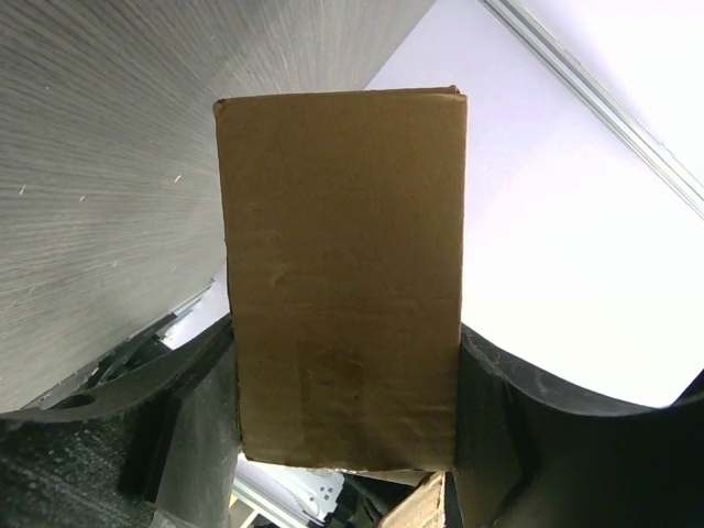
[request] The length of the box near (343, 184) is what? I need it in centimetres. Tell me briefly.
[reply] Lengthwise, the box near (343, 184) comes in at around 10.2 centimetres.
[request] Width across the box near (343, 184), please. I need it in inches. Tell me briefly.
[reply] A grasp on the box near (343, 184) requires a jaw opening of about 2.3 inches.
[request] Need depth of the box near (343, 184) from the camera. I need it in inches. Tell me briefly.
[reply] The camera is separated from the box near (343, 184) by 4.0 inches.
